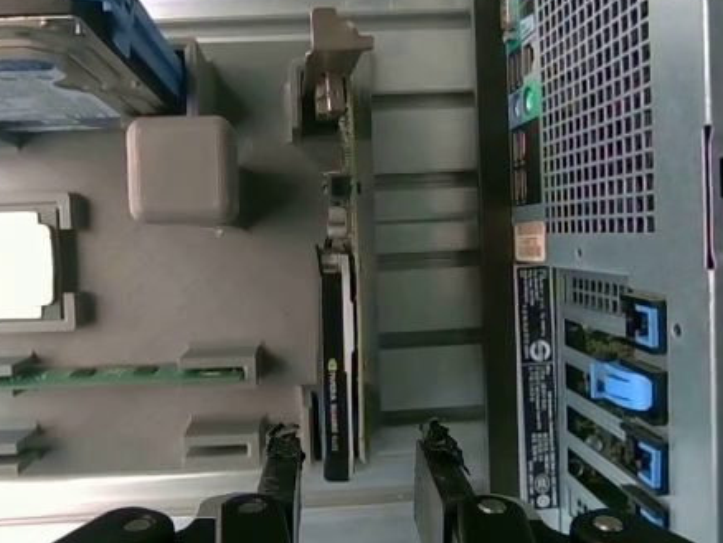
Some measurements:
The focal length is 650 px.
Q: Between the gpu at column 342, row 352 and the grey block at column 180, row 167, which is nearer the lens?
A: The grey block.
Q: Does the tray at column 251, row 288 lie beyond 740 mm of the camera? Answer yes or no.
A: No.
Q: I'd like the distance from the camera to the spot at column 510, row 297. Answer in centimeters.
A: Approx. 31.8 cm.
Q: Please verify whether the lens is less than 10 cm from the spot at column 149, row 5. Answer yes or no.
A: No.
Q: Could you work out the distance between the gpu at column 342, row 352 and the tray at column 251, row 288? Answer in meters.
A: Approx. 0.089 m.
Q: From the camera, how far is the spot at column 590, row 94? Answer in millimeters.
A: Approx. 227 mm.
